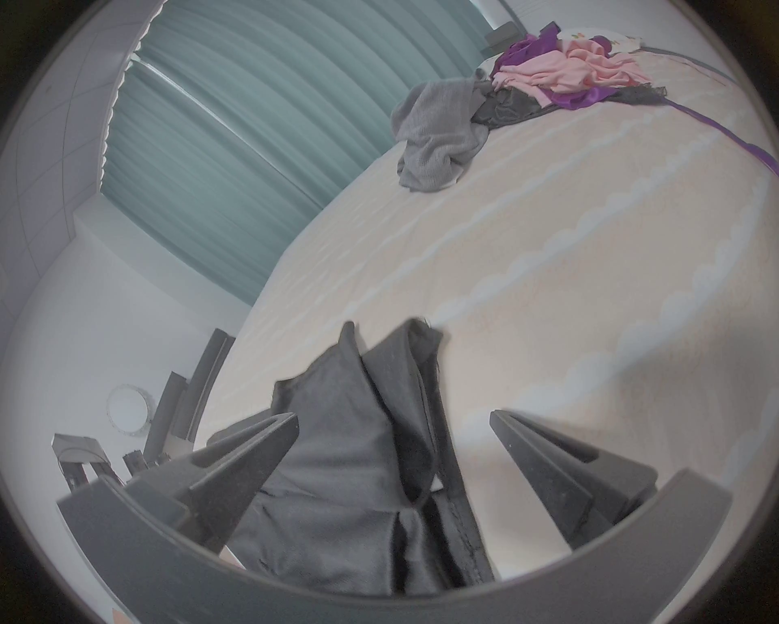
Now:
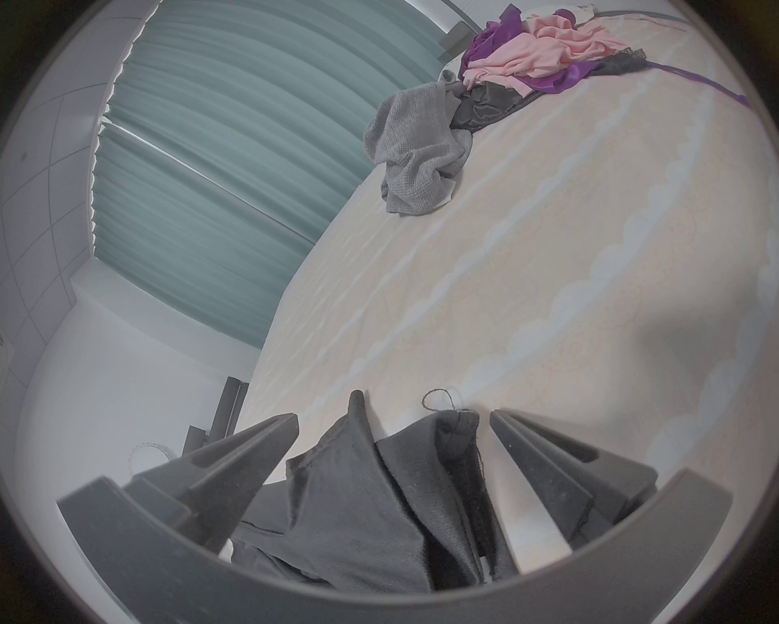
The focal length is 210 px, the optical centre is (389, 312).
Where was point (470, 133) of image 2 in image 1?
[487, 130]
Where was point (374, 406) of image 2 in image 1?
[362, 333]
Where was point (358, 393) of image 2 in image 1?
[350, 323]
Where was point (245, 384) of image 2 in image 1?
[232, 338]
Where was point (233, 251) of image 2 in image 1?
[240, 204]
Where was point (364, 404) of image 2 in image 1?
[354, 331]
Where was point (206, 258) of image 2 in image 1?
[212, 207]
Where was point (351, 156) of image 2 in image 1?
[376, 129]
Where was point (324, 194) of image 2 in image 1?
[341, 162]
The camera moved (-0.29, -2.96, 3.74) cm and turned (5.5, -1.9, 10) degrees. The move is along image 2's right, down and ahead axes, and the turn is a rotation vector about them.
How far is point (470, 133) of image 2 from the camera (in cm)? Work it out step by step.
Same point in image 1: (487, 130)
Lens distortion: too large to triangulate
Estimated depth ≈ 24.9 cm
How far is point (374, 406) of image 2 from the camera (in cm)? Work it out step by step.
Same point in image 1: (362, 333)
Lens distortion: small
Corrected for the turn = (362, 333) rotated by (-5.5, 1.9, -10) degrees = (375, 357)
Parallax in y = 357 - 406 = -49 px
Pixels from centre = 357 - 312 = 45 px
Depth = (focal length * move down - pixels from centre * move ahead) / parallax = (210 * (-2.96) - 45 * 3.74) / (-49) = (-621.6 - 168.3) / (-49) = -789.9 / (-49) = 16.1 cm
